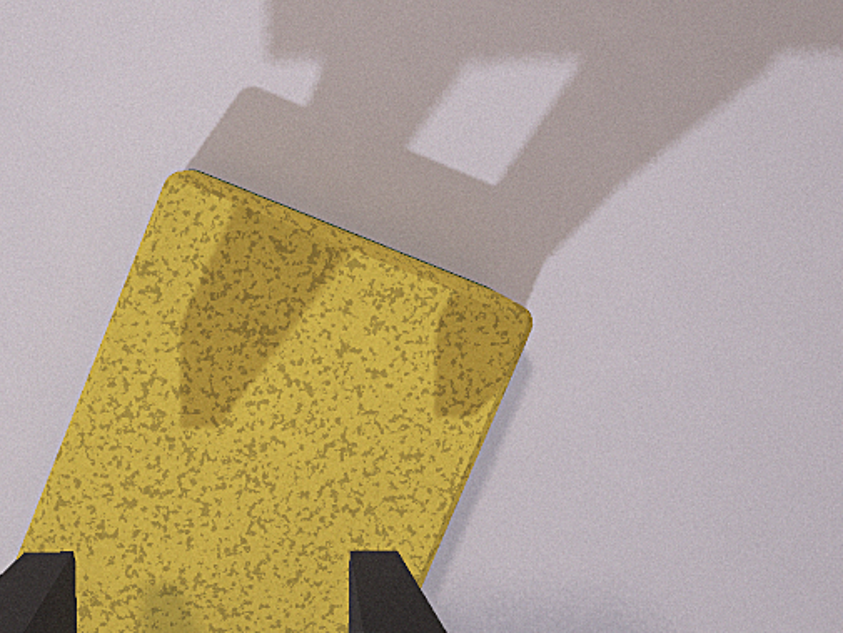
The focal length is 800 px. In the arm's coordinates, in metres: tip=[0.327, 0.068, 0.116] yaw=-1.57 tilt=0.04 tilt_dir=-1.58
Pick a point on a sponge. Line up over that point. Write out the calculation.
Sponge: pixel (269, 420)
Where the gripper would land: (223, 506)
Offset right in the image ≈ 0.008 m
Offset up in the image ≈ 0.016 m
Image right, in the arm's axes = (cos(yaw), sin(yaw)) = (cos(-1.57), sin(-1.57)) = (0.001, -1.000)
Image up, in the arm's axes = (-sin(yaw), cos(yaw)) = (1.000, 0.001)
Move = offset right * image right + offset up * image up = 0.008 * (0.001, -1.000) + 0.016 * (1.000, 0.001) = (0.016, -0.008) m
Goal = tip + move = (0.327, 0.068) + (0.016, -0.008) = (0.343, 0.060) m
Distance to move = sqrt(0.016^2 + (-0.008)^2) = 0.018 m
Lined up before the move (within 0.02 m)? 0.018 < 0.02, so yes
